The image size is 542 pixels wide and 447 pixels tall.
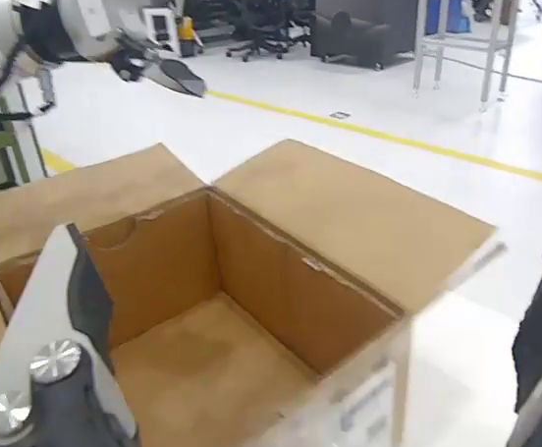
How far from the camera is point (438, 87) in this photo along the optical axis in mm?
3405

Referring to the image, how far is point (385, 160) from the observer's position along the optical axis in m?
2.424

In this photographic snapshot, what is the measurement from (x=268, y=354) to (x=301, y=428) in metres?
0.223

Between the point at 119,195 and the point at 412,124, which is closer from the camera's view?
the point at 119,195

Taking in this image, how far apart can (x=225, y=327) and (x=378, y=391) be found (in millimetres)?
252

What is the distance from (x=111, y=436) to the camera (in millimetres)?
76

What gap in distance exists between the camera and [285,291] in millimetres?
478

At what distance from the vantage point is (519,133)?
2579 millimetres

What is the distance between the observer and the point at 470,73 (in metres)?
3.650

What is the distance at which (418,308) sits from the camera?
343mm

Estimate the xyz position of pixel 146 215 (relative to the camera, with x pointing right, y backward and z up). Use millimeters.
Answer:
(-133, -521, 7)

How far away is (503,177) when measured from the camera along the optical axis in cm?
216.4

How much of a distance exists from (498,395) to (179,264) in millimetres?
374

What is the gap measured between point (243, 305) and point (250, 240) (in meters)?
0.111

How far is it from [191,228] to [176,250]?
0.096 feet

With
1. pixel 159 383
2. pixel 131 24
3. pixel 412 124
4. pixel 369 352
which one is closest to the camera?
pixel 369 352

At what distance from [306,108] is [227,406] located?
287.5 cm

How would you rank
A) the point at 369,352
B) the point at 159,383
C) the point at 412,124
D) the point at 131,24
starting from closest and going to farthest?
1. the point at 369,352
2. the point at 131,24
3. the point at 159,383
4. the point at 412,124

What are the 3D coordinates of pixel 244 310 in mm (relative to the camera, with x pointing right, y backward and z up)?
(-34, -580, -106)

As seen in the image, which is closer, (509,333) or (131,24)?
(131,24)

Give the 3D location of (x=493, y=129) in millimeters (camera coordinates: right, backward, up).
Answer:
(1314, -2662, 559)

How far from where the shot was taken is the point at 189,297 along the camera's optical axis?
0.587 m

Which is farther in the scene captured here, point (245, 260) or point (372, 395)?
point (245, 260)
